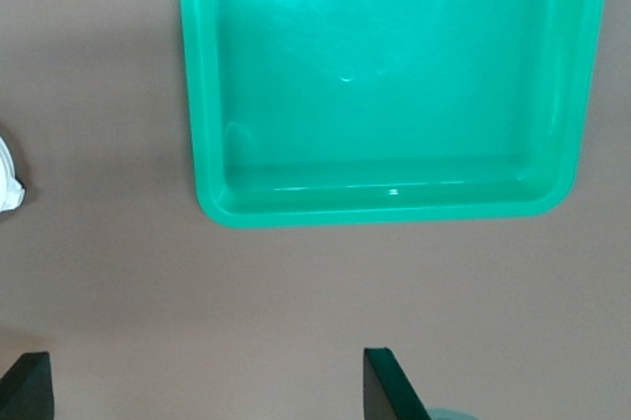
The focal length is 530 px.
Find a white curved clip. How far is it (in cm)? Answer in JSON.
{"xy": [10, 194], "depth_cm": 48.3}
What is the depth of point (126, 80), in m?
0.465
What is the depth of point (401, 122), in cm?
47.4
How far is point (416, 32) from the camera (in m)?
0.448
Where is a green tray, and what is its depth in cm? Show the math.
Pixel: (390, 55)
Edges: (186, 72), (594, 50)
Span in pixels = √((594 − 186)² + (72 − 50)²) = 409 px
Physical span ≈ 33.1 cm
Distance = focal length × physical span ÷ span in pixels = 530 × 33.1 ÷ 409 = 42.9 cm
